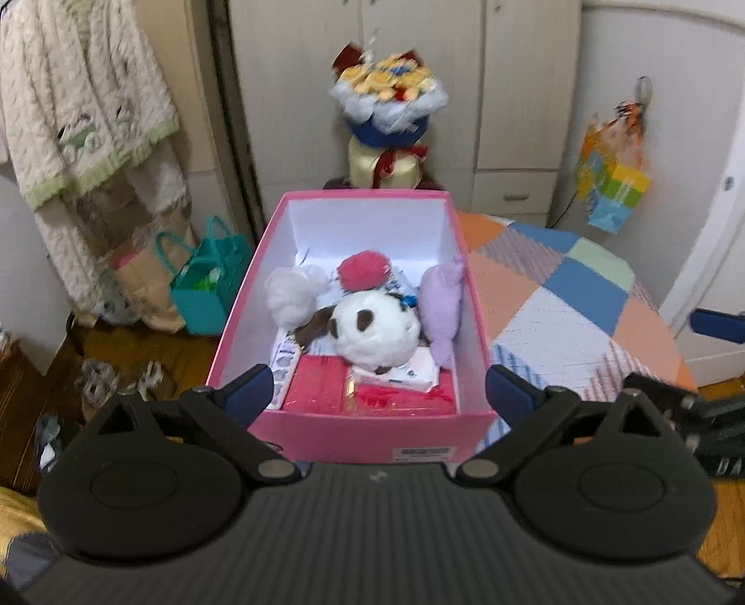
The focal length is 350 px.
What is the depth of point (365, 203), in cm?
42.7
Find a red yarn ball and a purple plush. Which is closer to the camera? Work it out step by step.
Red yarn ball: at (366, 270), depth ~ 36.2 cm
Purple plush: at (441, 291), depth ~ 32.6 cm
Depths: 32.6 < 36.2
Answer: purple plush
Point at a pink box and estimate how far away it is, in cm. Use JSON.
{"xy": [321, 227], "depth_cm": 45.5}
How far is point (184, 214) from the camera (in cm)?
114.3
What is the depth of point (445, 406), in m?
0.321
